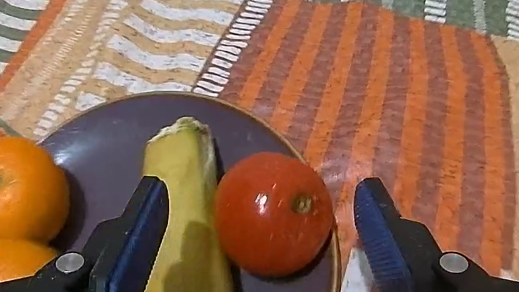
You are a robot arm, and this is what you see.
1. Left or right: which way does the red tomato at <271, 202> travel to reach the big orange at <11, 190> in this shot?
left
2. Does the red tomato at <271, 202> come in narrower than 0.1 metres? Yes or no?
Yes.
